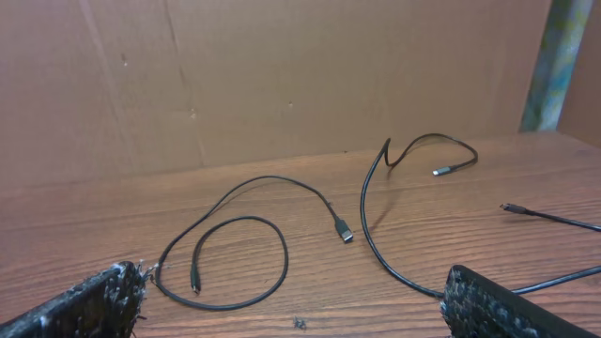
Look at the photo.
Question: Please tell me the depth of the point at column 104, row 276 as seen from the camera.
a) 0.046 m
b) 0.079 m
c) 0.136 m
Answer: b) 0.079 m

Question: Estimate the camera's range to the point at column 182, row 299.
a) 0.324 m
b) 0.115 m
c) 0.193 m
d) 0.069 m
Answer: a) 0.324 m

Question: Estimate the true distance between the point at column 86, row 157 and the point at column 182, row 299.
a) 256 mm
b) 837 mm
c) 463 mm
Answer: c) 463 mm

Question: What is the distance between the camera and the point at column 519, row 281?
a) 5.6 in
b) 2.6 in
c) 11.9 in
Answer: c) 11.9 in

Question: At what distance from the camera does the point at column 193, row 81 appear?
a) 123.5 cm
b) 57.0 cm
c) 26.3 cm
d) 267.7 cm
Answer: b) 57.0 cm

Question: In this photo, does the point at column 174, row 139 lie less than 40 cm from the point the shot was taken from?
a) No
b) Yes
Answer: a) No

